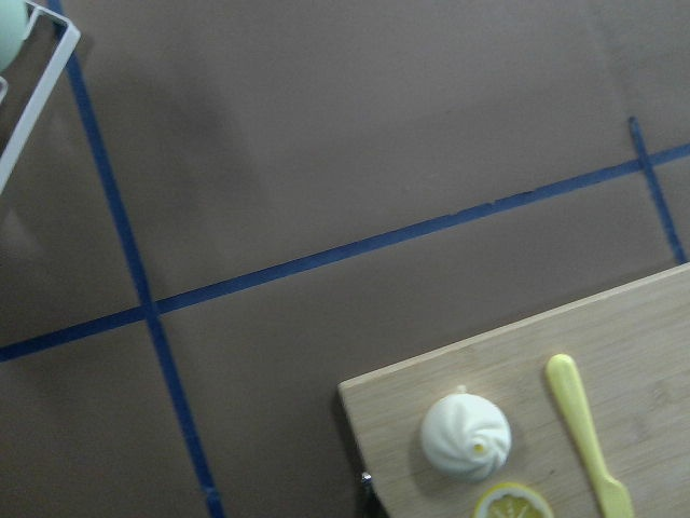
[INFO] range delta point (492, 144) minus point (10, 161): 5.4 cm
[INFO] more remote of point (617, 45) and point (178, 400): point (617, 45)
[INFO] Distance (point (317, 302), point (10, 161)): 23.2 cm
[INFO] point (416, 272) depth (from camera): 37.6 cm
